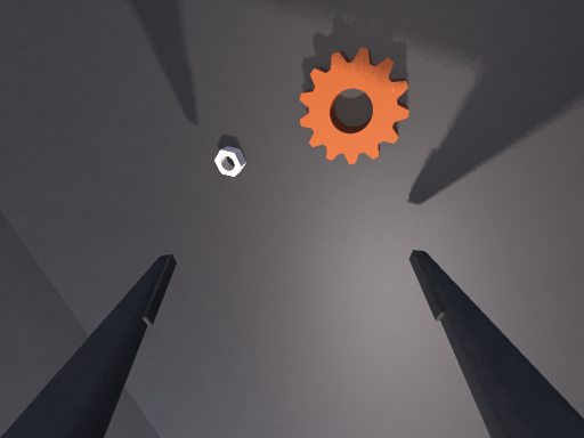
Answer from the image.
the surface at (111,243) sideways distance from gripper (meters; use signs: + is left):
0.148
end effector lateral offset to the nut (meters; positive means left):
0.035
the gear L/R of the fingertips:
right
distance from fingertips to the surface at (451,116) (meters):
0.084
